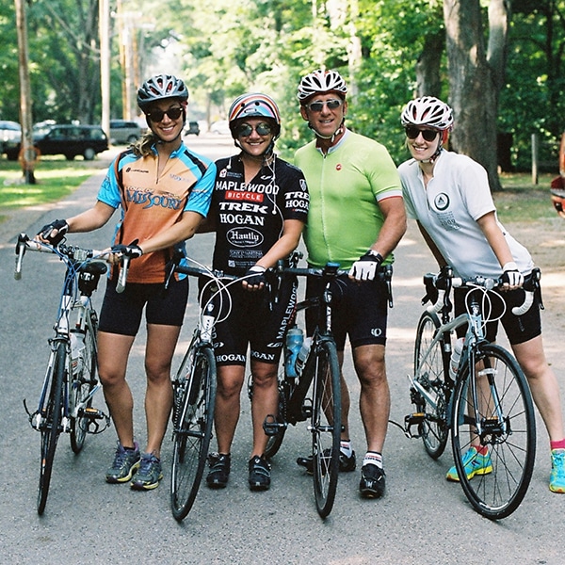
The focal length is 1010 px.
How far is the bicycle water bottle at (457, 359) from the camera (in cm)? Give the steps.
Endpoints: (460, 338), (451, 379)
Physical size ≈ 21.7 cm
Size in pixels = √((460 − 451)² + (379 − 338)²) = 42 px
Distance from the camera = focal length × physical size ÷ size in pixels = 1010 × 21.7 ÷ 42 = 521.8 cm
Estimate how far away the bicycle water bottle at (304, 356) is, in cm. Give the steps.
Endpoints: (312, 338), (296, 376)
Physical size ≈ 21.9 cm
Size in pixels = √((312 − 296)² + (376 − 338)²) = 41 px
Distance from the camera = focal length × physical size ÷ size in pixels = 1010 × 21.9 ÷ 41 = 539.5 cm
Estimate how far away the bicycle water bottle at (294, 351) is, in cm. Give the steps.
Endpoints: (296, 326), (289, 377)
Physical size ≈ 27.7 cm
Size in pixels = √((296 − 289)² + (377 − 326)²) = 51 px
Distance from the camera = focal length × physical size ÷ size in pixels = 1010 × 27.7 ÷ 51 = 548.6 cm
